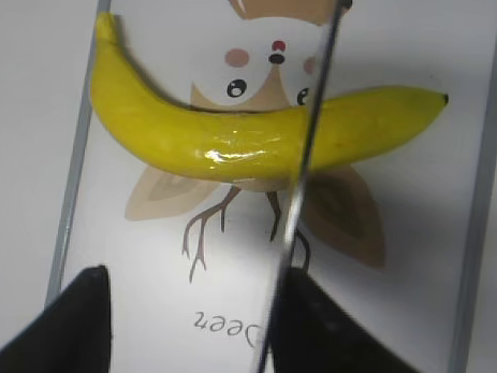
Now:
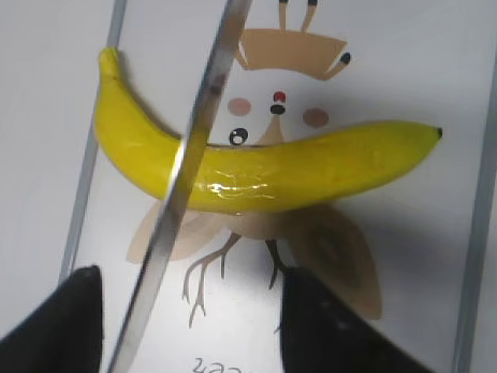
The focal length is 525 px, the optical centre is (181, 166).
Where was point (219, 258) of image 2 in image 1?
[219, 212]
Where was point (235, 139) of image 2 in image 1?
[233, 91]
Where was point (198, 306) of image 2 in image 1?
[198, 261]
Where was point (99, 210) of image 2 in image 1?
[96, 167]
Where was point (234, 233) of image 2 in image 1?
[234, 187]
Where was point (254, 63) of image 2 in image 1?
[252, 12]
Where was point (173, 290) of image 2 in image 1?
[172, 245]
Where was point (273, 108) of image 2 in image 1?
[272, 57]
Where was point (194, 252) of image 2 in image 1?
[194, 206]
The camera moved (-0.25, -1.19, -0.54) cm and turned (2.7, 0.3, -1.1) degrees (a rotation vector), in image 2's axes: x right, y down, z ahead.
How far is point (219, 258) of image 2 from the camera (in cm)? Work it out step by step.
Same point in image 1: (219, 212)
Lens distortion: small
With the camera's turn undone = (219, 212) rotated by (-2.7, -0.3, 1.1) degrees = (215, 238)
Parallax in y = 238 - 258 = -20 px
Pixels from centre = 238 - 166 = 72 px
Depth = (focal length × move down - pixels from centre × move ahead) / parallax = (525 × (-1.19) - 72 × (-0.54)) / (-20) = (-624.75 - (-38.88)) / (-20) = -585.87 / (-20) = 29.3 cm
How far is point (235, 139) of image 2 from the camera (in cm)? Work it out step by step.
Same point in image 1: (233, 91)
Lens distortion: small
With the camera's turn undone = (233, 91) rotated by (-2.7, -0.3, 1.1) degrees = (231, 117)
Parallax in y = 117 - 139 = -22 px
Pixels from centre = 117 - 166 = -49 px
Depth = (focal length × move down - pixels from centre × move ahead) / parallax = (525 × (-1.19) - (-49) × (-0.54)) / (-22) = (-624.75 - 26.46) / (-22) = -651.21 / (-22) = 29.6 cm
